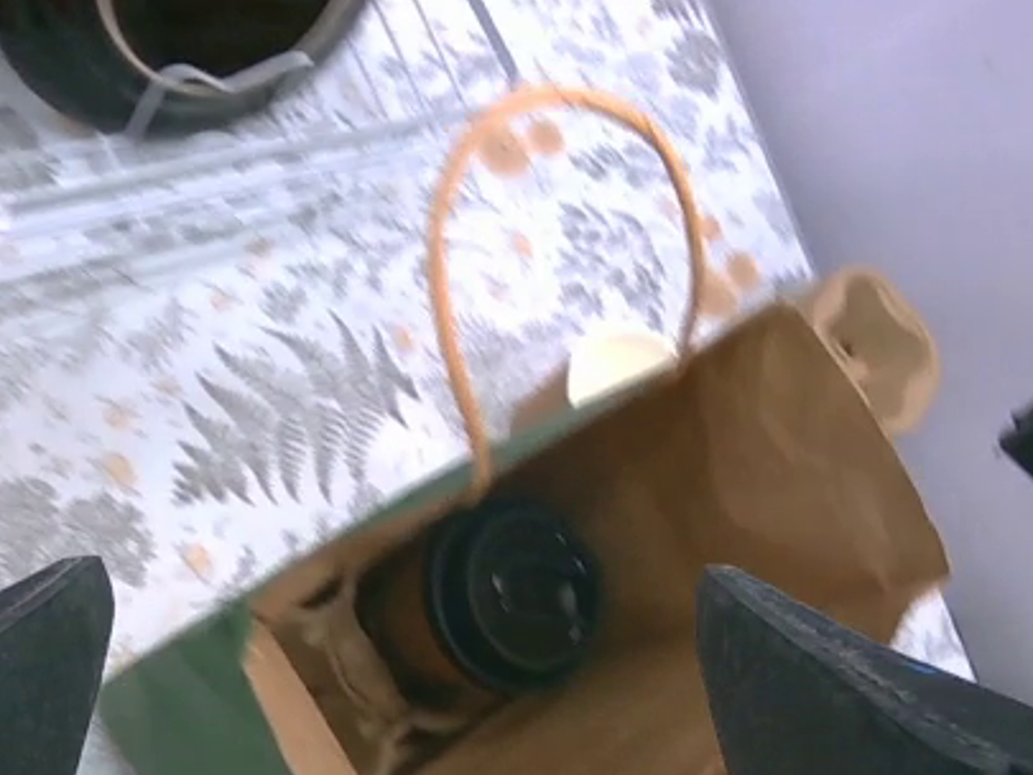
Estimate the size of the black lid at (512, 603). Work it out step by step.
Physical size ~ 8.2 cm
Endpoints: (512, 500), (512, 692)
Size in the image = 692 - 500 = 192 px
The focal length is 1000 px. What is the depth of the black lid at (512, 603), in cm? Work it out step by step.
Depth = focal length * physical size / size in the image = 1000 * 8.2 / 192 = 42.7 cm
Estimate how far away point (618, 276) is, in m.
0.67
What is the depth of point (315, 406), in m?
0.55
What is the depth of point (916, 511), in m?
0.34
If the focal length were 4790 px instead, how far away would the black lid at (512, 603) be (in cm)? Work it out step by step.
Depth = focal length * physical size / size in the image = 4790 * 8.2 / 192 = 204.6 cm
